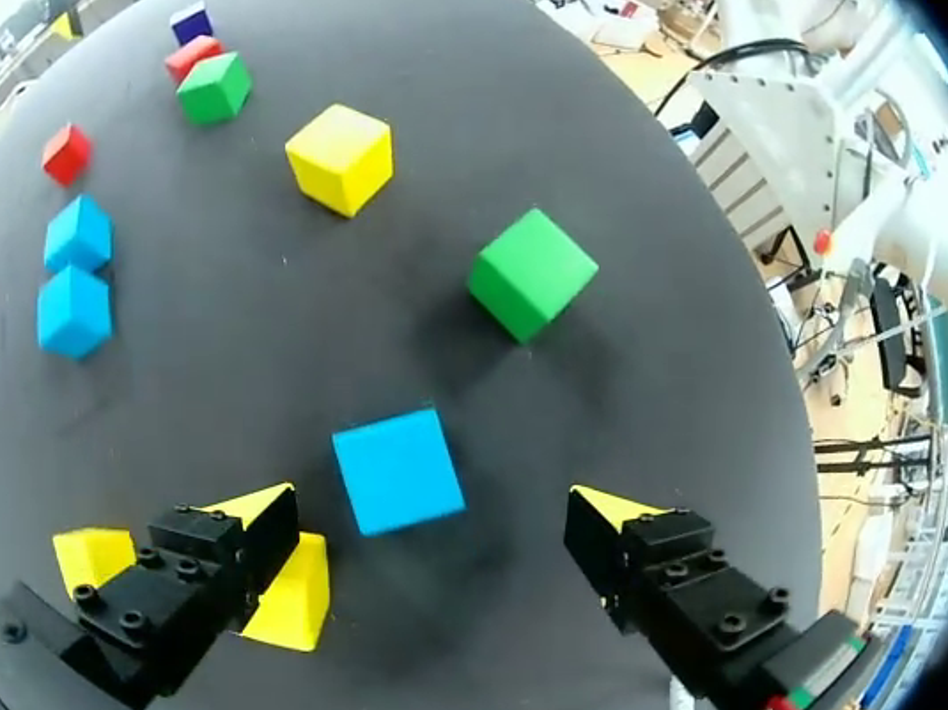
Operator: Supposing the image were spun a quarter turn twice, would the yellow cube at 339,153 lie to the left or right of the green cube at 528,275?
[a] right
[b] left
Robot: [a] right
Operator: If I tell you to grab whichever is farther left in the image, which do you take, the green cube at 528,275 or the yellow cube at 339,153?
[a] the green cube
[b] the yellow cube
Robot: [b] the yellow cube
